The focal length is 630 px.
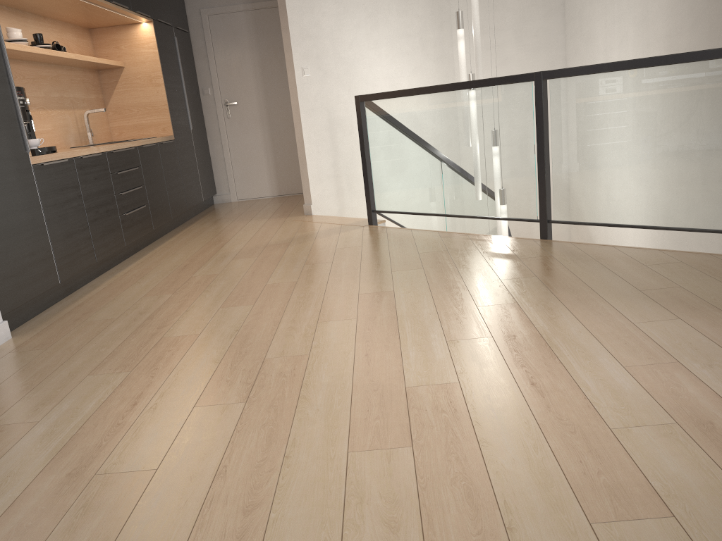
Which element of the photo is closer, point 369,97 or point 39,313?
point 39,313

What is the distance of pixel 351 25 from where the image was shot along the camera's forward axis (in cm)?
585

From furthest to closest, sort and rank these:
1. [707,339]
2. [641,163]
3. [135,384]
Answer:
[641,163], [135,384], [707,339]

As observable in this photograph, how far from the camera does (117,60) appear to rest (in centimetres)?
582

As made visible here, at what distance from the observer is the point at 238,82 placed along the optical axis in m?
7.02

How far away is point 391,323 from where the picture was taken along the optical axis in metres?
2.71

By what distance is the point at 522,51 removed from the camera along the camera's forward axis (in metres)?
6.89

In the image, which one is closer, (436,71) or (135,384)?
(135,384)

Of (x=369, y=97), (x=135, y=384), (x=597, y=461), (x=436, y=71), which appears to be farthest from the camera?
(x=436, y=71)

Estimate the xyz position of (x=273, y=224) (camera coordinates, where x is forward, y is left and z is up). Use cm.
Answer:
(552, 77, 41)

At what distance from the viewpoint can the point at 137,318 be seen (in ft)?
10.5

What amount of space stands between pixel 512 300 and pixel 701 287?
81 centimetres

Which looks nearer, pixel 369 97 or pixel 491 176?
pixel 491 176

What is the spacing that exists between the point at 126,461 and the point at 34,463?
30cm

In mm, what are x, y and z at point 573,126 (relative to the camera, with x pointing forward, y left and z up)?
(3584, -1219, 827)

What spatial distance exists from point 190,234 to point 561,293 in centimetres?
362

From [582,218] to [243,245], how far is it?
8.00 ft

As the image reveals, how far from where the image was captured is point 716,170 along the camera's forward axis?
3.11 metres

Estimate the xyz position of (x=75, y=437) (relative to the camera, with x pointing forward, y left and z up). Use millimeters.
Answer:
(2003, 916, -534)

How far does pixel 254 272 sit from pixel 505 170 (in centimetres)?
171

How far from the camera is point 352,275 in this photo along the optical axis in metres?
3.56

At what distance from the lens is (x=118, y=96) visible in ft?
19.4

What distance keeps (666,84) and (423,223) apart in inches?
99.1
